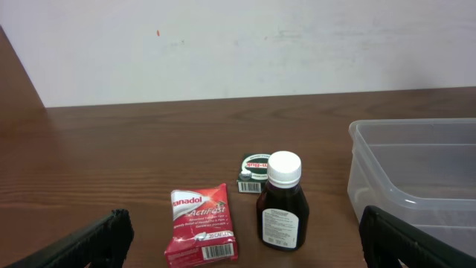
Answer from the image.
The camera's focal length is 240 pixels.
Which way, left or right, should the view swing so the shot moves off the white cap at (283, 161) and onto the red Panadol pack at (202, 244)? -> left
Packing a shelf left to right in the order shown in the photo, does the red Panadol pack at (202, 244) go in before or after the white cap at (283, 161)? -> before
